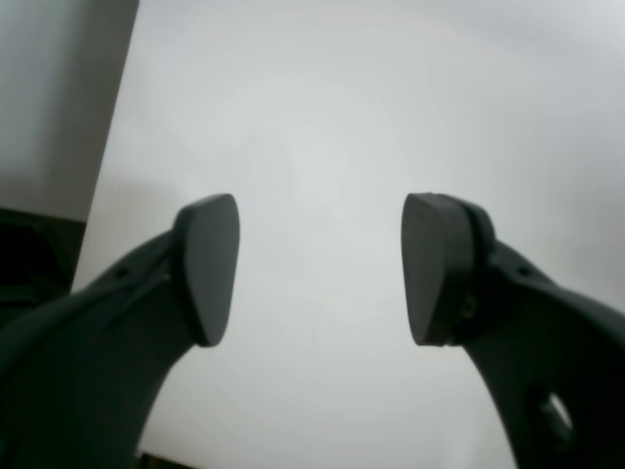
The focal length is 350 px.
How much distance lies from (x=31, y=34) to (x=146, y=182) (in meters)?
0.25

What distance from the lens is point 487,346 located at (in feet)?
0.26

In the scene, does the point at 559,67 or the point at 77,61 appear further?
the point at 77,61

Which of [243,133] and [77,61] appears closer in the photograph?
[243,133]

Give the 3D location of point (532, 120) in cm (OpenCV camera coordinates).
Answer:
(13.9, -7.2, 21.6)

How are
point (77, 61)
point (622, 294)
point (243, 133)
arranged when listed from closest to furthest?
point (622, 294), point (243, 133), point (77, 61)

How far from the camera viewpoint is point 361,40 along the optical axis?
0.824ft

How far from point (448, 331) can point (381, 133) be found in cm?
18.2

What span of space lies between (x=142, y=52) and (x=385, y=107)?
204 millimetres

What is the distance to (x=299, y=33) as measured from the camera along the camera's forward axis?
0.26 m

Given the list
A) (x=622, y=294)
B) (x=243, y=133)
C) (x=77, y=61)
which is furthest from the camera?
(x=77, y=61)

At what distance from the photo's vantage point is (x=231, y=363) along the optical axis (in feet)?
0.81

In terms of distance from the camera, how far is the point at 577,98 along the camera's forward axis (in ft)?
0.69

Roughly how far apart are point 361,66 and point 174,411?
276 millimetres

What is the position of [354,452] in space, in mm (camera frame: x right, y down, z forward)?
(27, 137, 218)

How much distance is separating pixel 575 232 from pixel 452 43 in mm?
146

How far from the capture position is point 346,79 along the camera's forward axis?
0.824 ft

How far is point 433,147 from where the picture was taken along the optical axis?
0.755ft

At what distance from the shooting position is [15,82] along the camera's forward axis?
38.0 centimetres

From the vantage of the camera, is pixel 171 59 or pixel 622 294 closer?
pixel 622 294

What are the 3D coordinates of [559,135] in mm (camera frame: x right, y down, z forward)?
(153, -61, 211)

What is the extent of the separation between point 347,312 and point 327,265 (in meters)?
0.03

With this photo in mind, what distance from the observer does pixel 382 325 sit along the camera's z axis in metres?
0.22
